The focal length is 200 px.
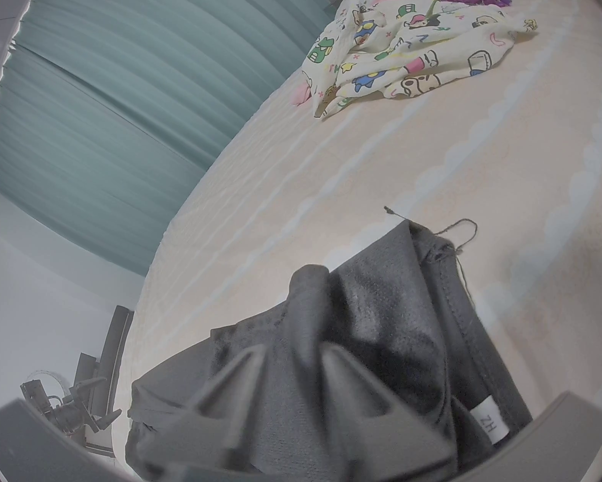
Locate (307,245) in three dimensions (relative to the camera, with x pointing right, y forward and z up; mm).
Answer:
(6, 166, -4)

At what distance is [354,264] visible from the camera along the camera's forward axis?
11.1 centimetres

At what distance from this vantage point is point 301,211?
0.647 feet

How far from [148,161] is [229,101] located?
79.6cm

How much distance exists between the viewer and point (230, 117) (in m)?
1.231

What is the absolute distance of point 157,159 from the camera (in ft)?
4.143

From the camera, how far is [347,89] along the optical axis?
21.0cm

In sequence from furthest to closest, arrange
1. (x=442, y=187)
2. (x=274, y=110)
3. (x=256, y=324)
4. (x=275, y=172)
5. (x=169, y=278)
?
(x=274, y=110) → (x=169, y=278) → (x=275, y=172) → (x=256, y=324) → (x=442, y=187)

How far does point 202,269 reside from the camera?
320 mm

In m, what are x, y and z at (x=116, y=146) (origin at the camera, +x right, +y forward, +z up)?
(-1.420, 1.072, 0.746)

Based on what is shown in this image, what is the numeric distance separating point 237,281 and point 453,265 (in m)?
0.202

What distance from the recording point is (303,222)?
0.614 ft

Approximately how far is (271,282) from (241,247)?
9.5cm

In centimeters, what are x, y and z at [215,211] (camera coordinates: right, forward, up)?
(-20.2, 44.2, 7.1)

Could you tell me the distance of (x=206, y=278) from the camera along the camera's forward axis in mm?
289

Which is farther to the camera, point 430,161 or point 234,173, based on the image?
point 234,173

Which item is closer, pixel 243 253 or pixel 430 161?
pixel 430 161

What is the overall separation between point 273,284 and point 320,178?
0.118m

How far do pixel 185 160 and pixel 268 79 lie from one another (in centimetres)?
86.5

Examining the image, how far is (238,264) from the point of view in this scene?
23.5 centimetres

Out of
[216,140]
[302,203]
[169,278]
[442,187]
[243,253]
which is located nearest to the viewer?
[442,187]

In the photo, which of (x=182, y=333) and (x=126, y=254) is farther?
(x=126, y=254)

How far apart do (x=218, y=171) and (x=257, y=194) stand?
21.30 inches
